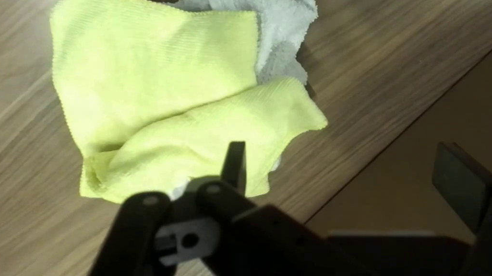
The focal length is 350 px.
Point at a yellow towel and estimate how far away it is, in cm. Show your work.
Location: (163, 99)
Edges: (58, 96), (301, 84)
Apparent size = sqrt((301 - 58)^2 + (96 - 84)^2) = 243 px
Physical size: about 17.8 cm
Depth = focal length * physical size / apparent size = 350 * 17.8 / 243 = 25.6 cm
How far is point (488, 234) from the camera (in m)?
0.09
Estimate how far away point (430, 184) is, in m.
0.28
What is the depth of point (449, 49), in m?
0.34
